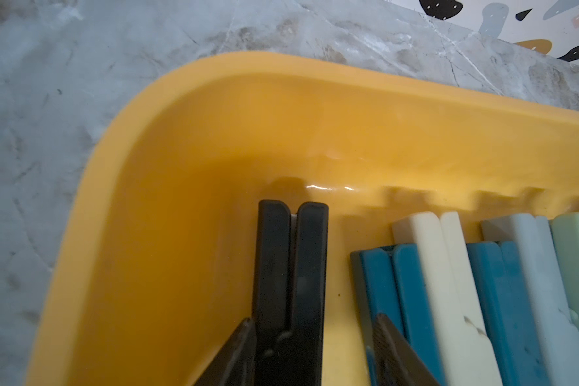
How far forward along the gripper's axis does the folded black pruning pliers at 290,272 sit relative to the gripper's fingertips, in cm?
0.9 cm
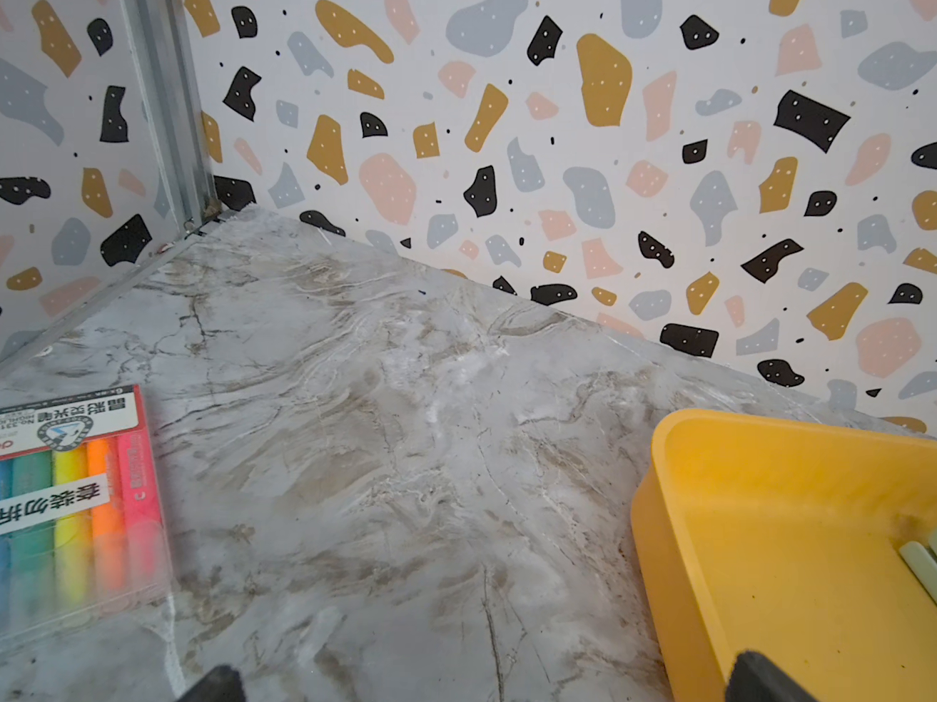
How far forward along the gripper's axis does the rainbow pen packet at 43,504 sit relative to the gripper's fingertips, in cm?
13.1 cm
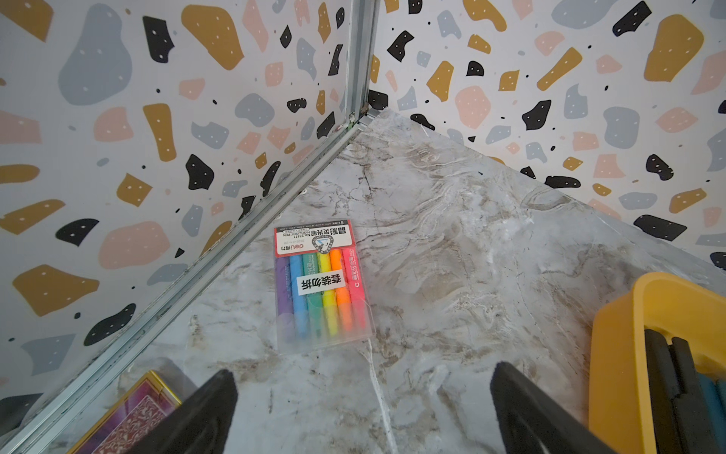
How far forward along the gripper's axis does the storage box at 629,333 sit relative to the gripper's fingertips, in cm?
10.1 cm
